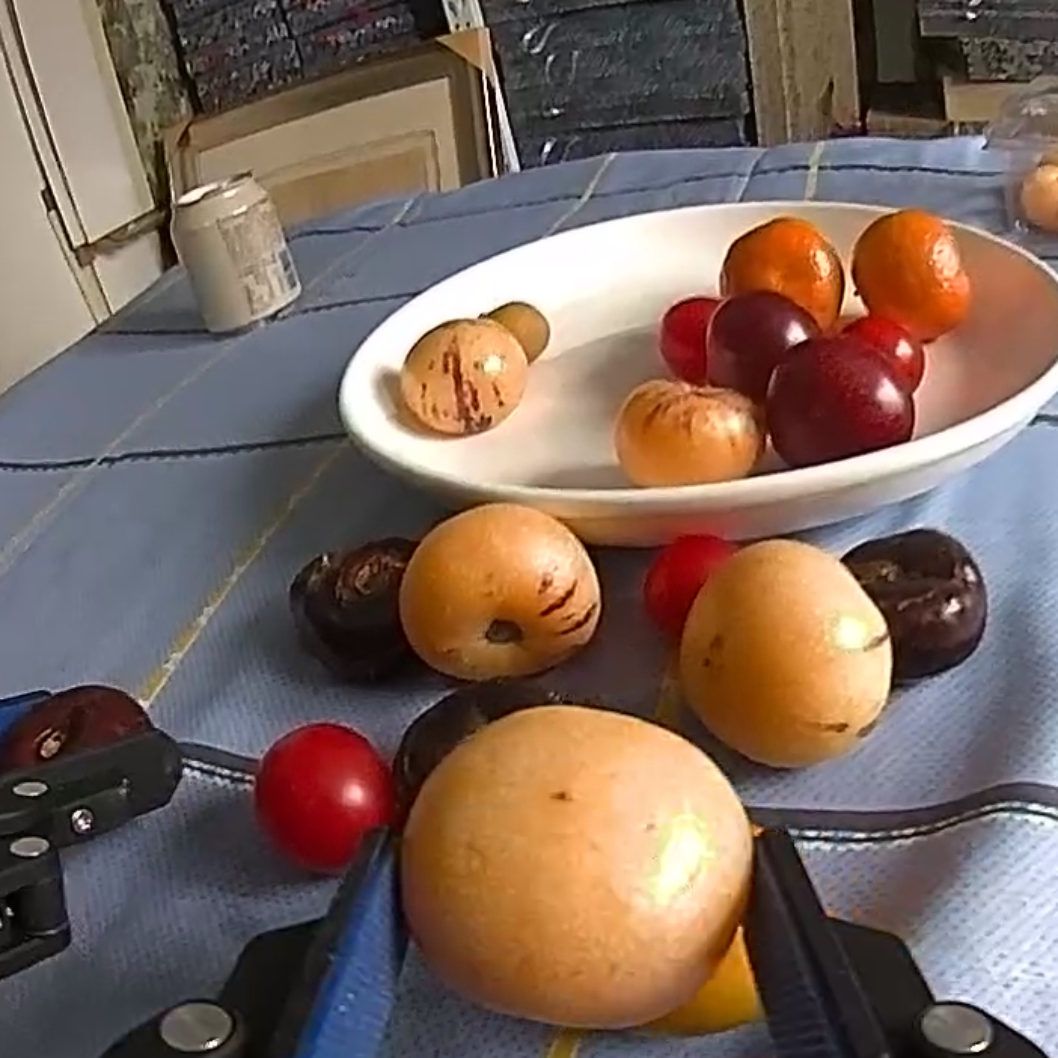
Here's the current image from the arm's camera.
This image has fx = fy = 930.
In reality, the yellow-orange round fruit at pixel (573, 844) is 4.4 cm wide.
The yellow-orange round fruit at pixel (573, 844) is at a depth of 10.7 cm.
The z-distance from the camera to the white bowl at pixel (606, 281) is 39.5 cm.
